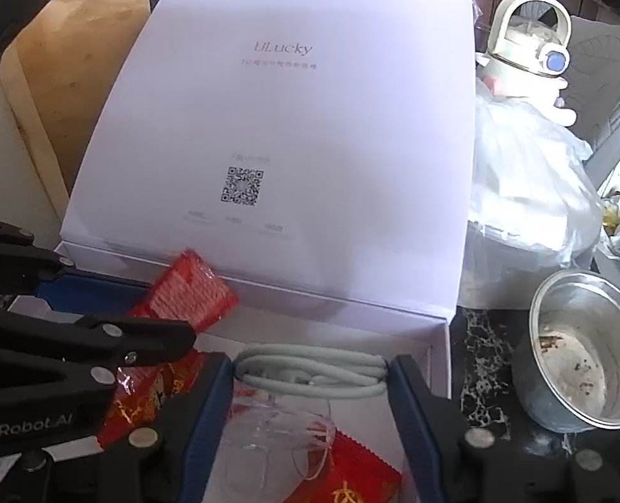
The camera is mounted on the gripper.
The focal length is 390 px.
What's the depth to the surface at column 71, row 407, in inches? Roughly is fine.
3 inches.
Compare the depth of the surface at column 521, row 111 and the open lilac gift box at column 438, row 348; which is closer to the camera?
The open lilac gift box at column 438, row 348.
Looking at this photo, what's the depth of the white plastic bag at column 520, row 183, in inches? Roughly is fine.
7 inches.
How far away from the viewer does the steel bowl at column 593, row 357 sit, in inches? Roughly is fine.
8 inches.
